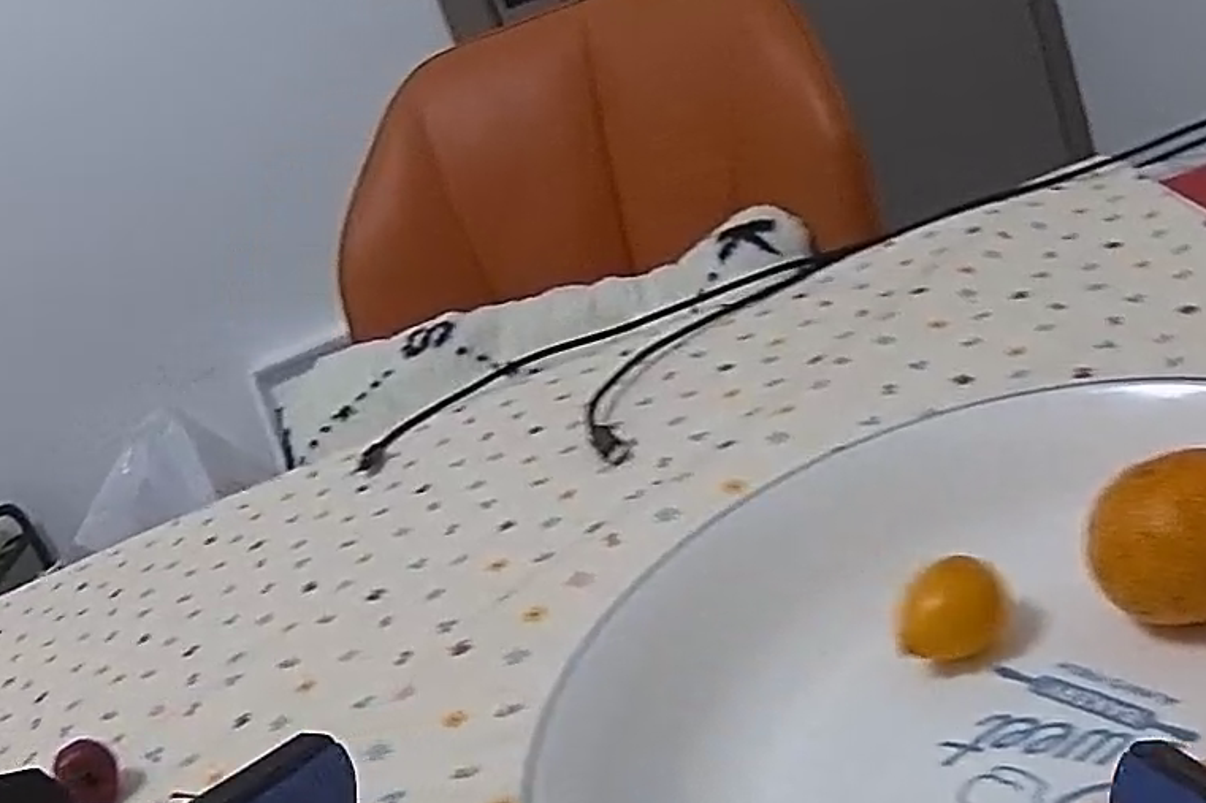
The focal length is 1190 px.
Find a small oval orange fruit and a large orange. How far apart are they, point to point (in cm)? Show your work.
Small oval orange fruit: at (951, 615), depth ~ 26.4 cm
Large orange: at (1181, 528), depth ~ 23.9 cm
Offset in the image plane ~ 5.0 cm
Depth offset = 26.4 - 23.9 = 2.5 cm
Distance = sqrt(offset in the image plane**2 + depth offset**2) = sqrt(5.0**2 + 2.5**2) = 5.6 cm
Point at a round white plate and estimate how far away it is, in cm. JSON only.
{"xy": [758, 800], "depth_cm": 25.5}
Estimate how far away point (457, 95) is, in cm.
98.8
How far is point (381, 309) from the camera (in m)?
0.979
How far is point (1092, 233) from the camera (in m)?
0.506
